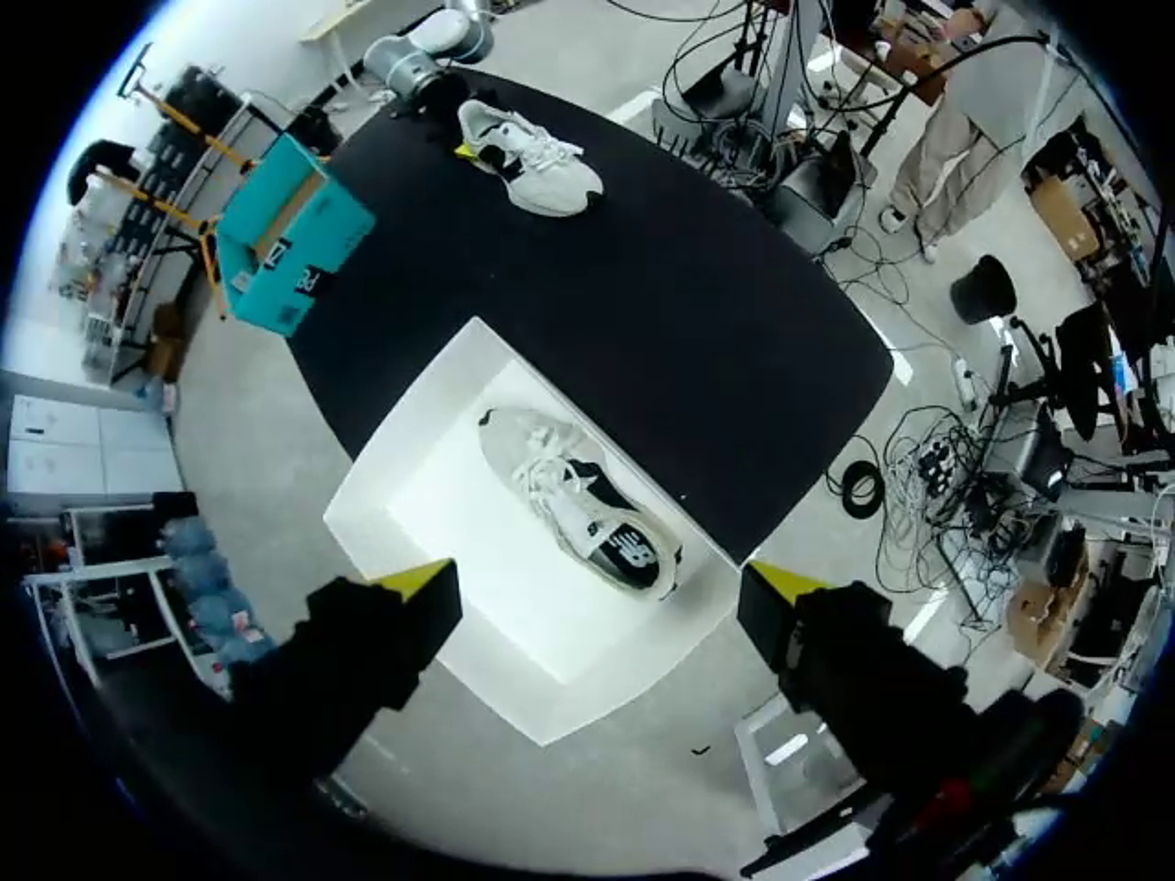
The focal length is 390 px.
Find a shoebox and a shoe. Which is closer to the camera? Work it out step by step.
Shoebox: at (553, 646), depth ≈ 47.6 cm
Shoe: at (544, 459), depth ≈ 40.7 cm
Depths: 40.7 < 47.6
Closer: shoe
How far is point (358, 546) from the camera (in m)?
0.396
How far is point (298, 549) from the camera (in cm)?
137.8
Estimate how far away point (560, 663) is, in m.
0.474
